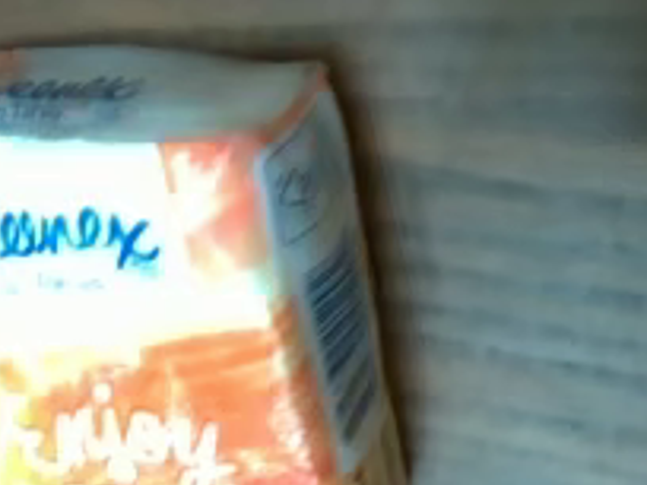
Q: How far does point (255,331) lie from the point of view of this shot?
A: 11.5 cm
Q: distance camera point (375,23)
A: 11.8 cm
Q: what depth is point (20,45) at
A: 13.6 cm
